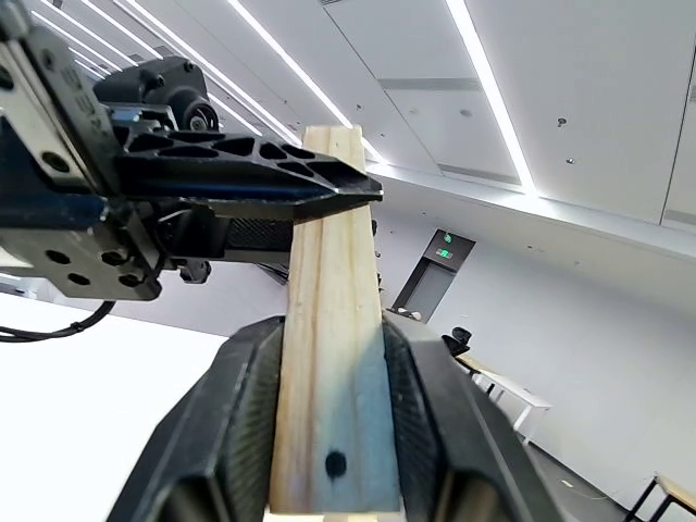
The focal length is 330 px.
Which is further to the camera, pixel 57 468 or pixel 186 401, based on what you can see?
pixel 57 468

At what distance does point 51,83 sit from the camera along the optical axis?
0.093 m

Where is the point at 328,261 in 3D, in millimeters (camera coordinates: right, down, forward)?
(-4, -9, 103)

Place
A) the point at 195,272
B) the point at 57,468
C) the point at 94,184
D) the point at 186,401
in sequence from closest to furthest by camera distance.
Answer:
1. the point at 186,401
2. the point at 94,184
3. the point at 195,272
4. the point at 57,468

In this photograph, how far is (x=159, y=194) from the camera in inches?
4.26

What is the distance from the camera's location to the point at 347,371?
8.4 centimetres

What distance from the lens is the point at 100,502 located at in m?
0.340

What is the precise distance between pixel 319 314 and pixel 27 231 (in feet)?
0.320

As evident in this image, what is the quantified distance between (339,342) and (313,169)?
0.063 m

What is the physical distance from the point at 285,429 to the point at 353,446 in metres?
0.016

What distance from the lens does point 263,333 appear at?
0.082m

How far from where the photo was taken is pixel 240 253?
0.522 feet

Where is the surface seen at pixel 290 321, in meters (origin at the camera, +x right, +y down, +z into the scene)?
(-0.014, 0.009, 0.093)

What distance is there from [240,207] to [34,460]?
0.429 m

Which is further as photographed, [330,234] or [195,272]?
[195,272]

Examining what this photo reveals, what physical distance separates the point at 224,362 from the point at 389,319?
0.043 meters

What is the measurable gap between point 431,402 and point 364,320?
0.121 ft

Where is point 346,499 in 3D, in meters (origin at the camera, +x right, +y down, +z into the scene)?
(0.001, 0.045, 0.071)

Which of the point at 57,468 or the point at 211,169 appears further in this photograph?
the point at 57,468

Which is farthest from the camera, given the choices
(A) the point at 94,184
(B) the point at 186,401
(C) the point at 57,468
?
(C) the point at 57,468

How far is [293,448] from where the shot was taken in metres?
0.075

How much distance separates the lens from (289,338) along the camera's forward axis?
89 millimetres

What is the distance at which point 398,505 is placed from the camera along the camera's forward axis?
7.1cm
